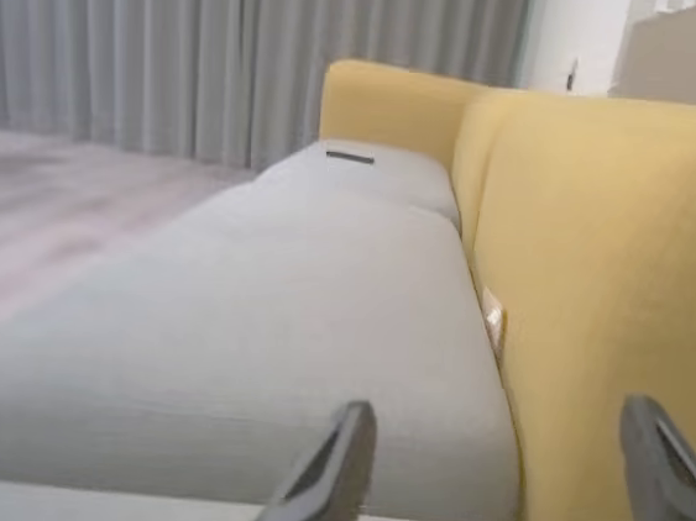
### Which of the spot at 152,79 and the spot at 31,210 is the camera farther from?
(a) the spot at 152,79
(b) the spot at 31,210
(a) the spot at 152,79

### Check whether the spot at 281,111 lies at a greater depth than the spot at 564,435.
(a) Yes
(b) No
(a) Yes

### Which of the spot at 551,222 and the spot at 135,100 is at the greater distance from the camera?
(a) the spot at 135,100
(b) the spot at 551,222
(a) the spot at 135,100

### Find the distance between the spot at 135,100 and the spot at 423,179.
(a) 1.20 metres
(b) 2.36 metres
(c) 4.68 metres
(b) 2.36 metres

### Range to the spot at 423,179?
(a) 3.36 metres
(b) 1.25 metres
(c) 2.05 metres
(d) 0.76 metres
(c) 2.05 metres

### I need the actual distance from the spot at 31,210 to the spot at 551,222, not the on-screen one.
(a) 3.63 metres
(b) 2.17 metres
(b) 2.17 metres

